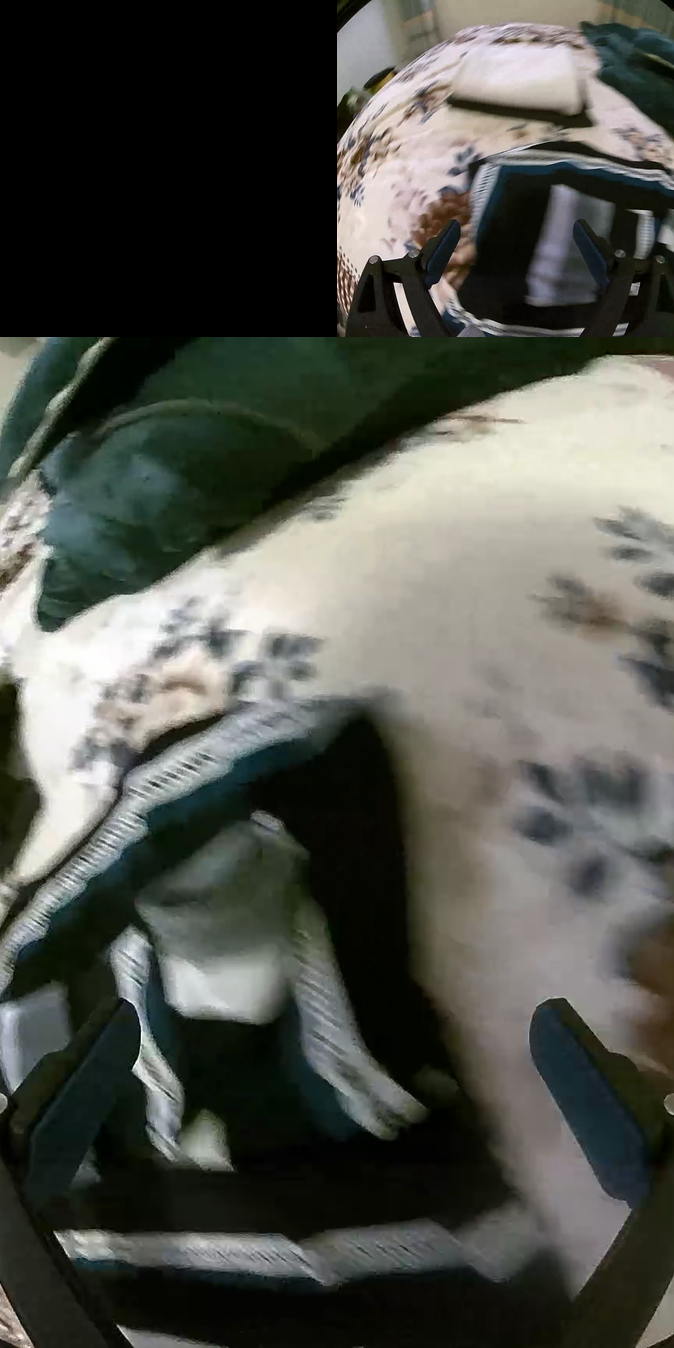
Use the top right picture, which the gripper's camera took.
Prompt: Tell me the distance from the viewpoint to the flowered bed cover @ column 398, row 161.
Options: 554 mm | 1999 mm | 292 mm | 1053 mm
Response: 292 mm

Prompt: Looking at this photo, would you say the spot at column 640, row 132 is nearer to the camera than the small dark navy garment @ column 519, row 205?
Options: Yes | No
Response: No

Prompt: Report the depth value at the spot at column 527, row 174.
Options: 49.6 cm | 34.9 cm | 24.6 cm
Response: 24.6 cm

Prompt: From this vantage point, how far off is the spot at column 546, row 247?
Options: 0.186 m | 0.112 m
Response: 0.186 m

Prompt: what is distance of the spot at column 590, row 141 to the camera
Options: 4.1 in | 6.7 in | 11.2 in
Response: 11.2 in

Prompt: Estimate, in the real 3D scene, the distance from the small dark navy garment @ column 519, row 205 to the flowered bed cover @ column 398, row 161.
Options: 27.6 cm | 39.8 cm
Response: 27.6 cm

